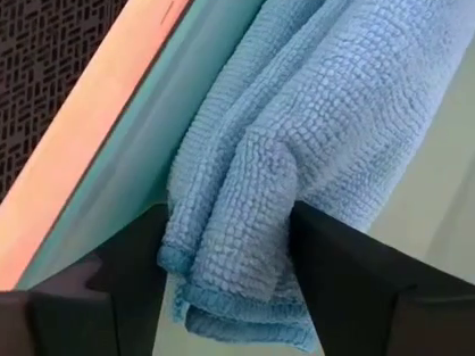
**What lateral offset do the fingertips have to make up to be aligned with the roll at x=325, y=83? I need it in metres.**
That's 0.025 m to the right.

